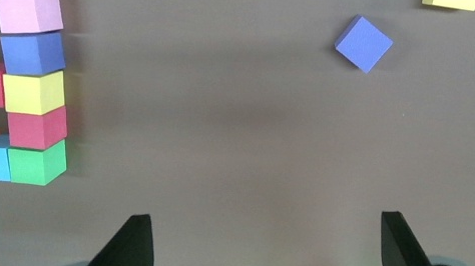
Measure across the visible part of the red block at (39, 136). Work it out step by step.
True size ≈ 5.7 cm
Edge pixels: (36, 115), (41, 149)
Size in the image = √((41 − 36)² + (149 − 115)²) = 34 px
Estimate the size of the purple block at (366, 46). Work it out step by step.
True size ≈ 6.4 cm
Edge pixels: (345, 29), (379, 57)
Size in the image = √((379 − 345)² + (57 − 29)²) = 44 px
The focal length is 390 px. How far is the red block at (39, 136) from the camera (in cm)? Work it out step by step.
Distance = focal length × true size / size in the image = 390 × 5.7 / 34 = 65.4 cm
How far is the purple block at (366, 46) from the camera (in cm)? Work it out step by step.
Distance = focal length × true size / size in the image = 390 × 6.4 / 44 = 56.7 cm
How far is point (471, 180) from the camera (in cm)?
65.8
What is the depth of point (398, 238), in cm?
13.2
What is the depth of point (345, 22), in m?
0.61
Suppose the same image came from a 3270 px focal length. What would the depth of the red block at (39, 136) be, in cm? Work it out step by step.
Distance = focal length × true size / size in the image = 3270 × 5.7 / 34 = 548.2 cm
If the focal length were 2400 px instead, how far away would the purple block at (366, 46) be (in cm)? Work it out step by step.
Distance = focal length × true size / size in the image = 2400 × 6.4 / 44 = 349.1 cm
